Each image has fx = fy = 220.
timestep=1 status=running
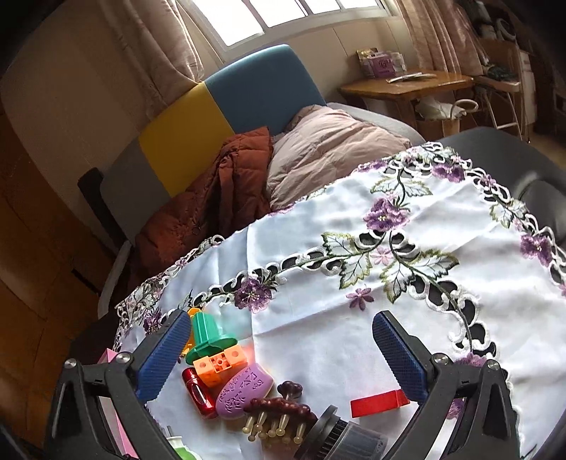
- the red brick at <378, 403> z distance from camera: 0.118 m
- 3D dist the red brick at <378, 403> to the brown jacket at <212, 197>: 0.618 m
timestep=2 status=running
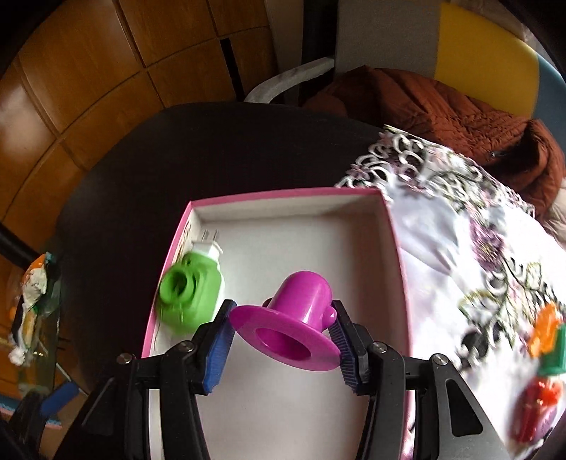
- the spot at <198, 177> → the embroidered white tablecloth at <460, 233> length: 0.324 m
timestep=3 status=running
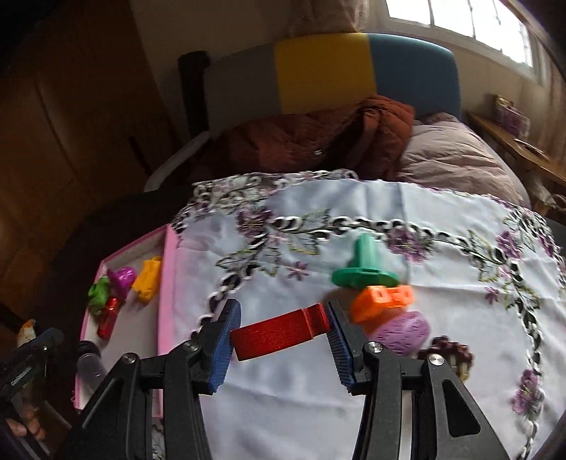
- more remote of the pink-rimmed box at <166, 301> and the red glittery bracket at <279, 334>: The pink-rimmed box
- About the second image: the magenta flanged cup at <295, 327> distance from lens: 0.081 m
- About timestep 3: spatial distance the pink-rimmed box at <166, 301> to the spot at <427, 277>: 0.324 m
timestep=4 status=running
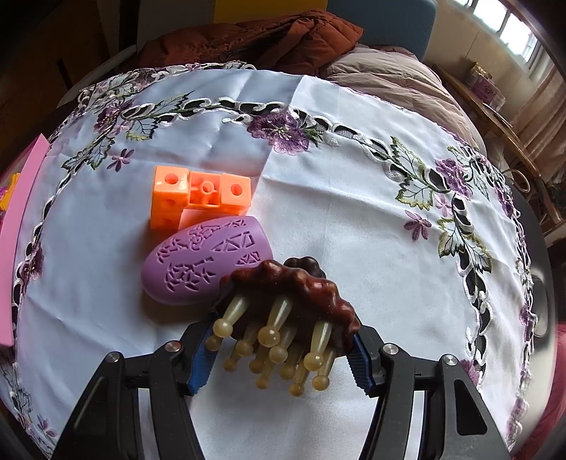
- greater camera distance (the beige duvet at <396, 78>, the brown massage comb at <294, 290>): The beige duvet
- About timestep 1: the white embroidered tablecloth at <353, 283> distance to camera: 0.231 m
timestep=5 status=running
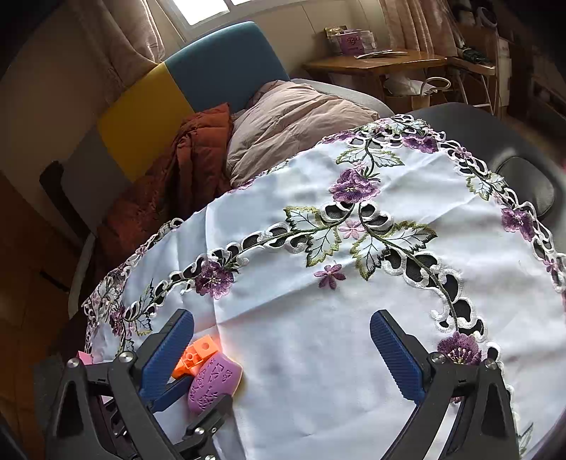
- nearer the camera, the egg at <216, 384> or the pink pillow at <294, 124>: The egg
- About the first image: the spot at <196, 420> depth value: 0.187 m
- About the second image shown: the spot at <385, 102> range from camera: 0.386 m
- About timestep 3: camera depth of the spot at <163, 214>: 0.428 m
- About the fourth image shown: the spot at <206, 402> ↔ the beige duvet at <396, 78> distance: 0.539 m
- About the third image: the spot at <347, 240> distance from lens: 0.278 m
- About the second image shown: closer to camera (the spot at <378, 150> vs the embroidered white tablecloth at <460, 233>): The embroidered white tablecloth at <460, 233>
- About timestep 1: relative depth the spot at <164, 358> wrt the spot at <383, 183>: -0.232 m
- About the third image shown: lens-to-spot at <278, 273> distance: 0.261 m
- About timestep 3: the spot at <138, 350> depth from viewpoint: 0.214 m
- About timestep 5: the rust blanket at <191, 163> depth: 0.486 m
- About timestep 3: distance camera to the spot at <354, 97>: 0.627 m
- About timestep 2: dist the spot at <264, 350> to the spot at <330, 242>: 0.110 m
